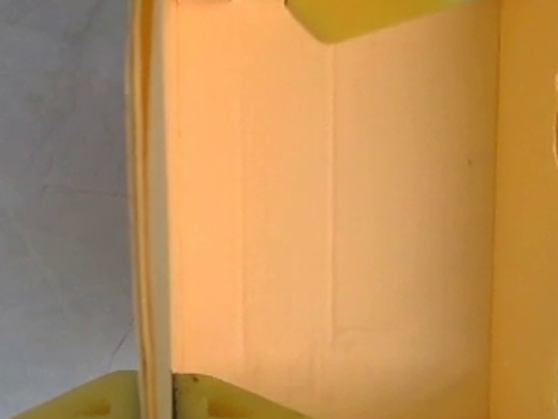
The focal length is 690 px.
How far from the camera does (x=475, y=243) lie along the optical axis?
236 millimetres

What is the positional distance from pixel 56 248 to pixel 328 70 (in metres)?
0.126

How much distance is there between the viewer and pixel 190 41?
0.693ft

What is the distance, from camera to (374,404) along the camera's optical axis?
242 mm

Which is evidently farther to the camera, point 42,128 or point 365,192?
point 42,128

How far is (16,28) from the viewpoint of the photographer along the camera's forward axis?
260 millimetres

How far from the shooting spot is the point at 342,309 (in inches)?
9.47

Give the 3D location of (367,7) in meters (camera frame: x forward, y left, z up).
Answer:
(0.146, -0.018, 0.042)

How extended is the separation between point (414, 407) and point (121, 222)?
12.6cm

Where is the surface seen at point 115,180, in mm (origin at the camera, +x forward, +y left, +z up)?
(272, 66, 12)

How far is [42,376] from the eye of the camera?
0.859ft

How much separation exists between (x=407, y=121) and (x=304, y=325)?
76mm

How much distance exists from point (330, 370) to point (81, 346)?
9.8 centimetres

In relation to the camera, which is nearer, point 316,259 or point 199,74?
point 199,74

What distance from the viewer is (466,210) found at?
0.237 m

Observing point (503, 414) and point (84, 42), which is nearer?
point (503, 414)

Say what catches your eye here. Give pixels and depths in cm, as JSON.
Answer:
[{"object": "paper box", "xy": [358, 240], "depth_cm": 24.0}]

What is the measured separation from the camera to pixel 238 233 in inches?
9.00
